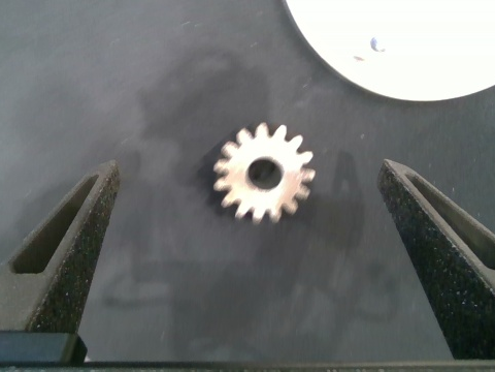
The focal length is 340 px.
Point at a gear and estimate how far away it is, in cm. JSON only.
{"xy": [267, 149], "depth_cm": 13.7}
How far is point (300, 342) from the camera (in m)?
0.189
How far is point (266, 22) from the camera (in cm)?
14.7
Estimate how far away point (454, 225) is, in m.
0.094
